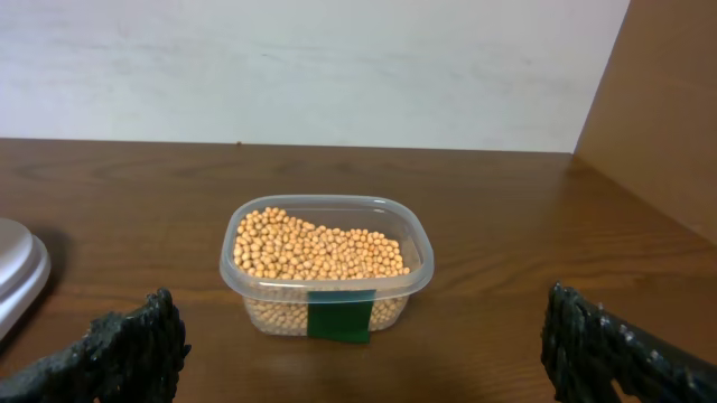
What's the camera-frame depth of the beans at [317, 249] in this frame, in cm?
30.0 centimetres
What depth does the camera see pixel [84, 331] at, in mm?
273 millimetres
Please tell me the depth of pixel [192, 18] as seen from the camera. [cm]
48.9 centimetres
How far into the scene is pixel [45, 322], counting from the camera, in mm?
276 millimetres
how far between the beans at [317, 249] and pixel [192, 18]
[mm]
392 millimetres
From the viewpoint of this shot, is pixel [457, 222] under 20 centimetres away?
nope
